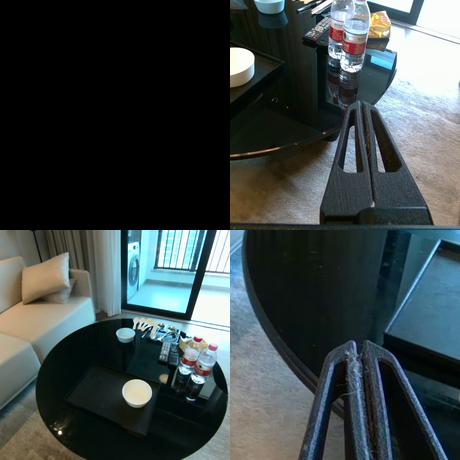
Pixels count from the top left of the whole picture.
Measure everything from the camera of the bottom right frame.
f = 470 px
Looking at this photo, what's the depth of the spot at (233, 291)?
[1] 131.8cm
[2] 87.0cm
[1] 131.8cm
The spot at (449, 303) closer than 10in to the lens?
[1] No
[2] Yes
[1] No
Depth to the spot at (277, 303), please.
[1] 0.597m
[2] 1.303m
[1] 0.597m
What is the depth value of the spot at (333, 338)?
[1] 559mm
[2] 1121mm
[1] 559mm
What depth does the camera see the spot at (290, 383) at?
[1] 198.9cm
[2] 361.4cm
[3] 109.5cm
[3] 109.5cm
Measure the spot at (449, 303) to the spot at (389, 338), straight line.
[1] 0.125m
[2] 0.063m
[1] 0.125m
